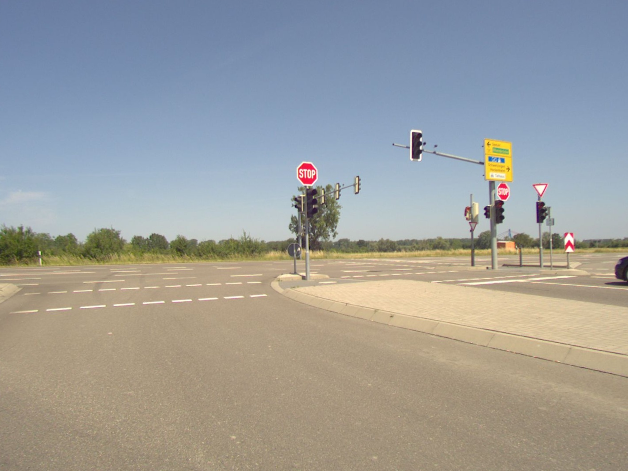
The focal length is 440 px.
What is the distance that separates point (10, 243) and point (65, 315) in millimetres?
29299

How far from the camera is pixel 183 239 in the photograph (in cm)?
4017

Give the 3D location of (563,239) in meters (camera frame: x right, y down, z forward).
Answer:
(9.82, 0.17, 17.71)

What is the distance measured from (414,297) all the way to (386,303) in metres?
0.82

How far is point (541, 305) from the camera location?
788cm

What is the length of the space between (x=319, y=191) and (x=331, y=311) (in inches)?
1193

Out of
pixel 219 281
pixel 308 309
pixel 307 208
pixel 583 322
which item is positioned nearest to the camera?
pixel 583 322

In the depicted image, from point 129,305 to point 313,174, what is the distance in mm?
9066

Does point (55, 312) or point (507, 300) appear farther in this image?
point (55, 312)

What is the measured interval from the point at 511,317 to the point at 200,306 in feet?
21.4

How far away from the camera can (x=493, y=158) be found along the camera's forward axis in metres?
22.2

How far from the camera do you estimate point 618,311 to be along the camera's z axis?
7.12 m

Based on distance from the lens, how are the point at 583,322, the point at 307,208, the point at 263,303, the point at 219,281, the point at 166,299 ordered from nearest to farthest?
the point at 583,322, the point at 263,303, the point at 166,299, the point at 219,281, the point at 307,208

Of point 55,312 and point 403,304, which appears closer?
point 403,304

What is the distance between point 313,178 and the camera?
17.3 meters

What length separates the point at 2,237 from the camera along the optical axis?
3325 cm

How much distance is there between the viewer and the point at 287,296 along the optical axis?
465 inches

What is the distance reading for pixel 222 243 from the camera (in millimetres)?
41463

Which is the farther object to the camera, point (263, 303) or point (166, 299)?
point (166, 299)

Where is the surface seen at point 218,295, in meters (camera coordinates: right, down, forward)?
(-2.73, 1.67, 12.41)

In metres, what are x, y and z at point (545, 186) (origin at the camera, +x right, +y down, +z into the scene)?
(12.41, -2.56, 24.17)

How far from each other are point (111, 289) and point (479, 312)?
1186cm

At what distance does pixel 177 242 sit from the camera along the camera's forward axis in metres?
40.0
